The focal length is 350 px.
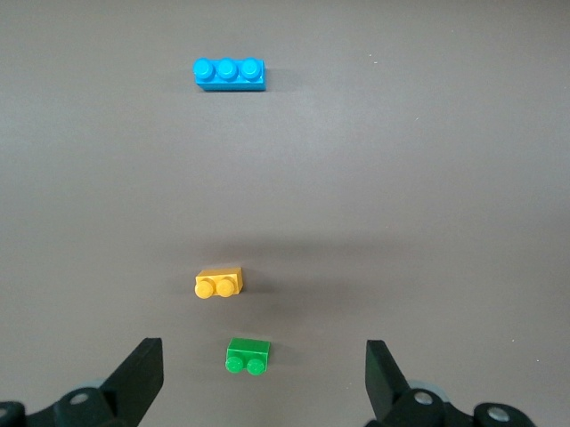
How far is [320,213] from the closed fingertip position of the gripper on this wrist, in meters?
0.377

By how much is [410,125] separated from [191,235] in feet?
1.221

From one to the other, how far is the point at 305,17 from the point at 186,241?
0.377 m

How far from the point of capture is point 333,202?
528mm

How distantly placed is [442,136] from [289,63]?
0.250 m

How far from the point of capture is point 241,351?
525 millimetres

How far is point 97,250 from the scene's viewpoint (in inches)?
21.55

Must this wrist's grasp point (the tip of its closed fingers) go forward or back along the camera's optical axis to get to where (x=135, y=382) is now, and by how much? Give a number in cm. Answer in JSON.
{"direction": "back", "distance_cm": 4.1}

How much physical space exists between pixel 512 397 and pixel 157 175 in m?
0.677

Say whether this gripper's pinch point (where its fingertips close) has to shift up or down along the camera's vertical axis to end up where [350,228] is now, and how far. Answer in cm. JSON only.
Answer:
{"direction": "up", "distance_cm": 4.6}

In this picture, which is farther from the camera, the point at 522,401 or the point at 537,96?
the point at 522,401

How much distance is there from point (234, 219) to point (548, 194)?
477mm

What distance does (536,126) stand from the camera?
1.654ft

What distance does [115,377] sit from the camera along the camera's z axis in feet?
0.377

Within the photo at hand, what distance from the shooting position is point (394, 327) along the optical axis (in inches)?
21.78

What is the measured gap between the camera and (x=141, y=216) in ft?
1.766

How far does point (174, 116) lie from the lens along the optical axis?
1.692 feet

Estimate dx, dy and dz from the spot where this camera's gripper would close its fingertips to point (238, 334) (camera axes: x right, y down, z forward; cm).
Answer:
(-7.0, 13.0, 39.8)

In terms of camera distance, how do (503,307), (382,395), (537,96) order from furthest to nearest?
(503,307)
(537,96)
(382,395)

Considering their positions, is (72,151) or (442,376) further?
(442,376)

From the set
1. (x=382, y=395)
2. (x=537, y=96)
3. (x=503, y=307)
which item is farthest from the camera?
(x=503, y=307)

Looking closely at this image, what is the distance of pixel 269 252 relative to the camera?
1.775ft

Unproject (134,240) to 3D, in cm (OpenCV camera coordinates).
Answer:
(-24.2, 3.7, 54.4)

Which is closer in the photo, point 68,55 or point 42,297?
point 68,55

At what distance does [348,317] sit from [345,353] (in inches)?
2.50

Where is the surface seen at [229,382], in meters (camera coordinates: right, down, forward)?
(-0.098, 0.276, 0.574)

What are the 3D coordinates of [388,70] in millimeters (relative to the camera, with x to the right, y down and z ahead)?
(147, -214, 499)
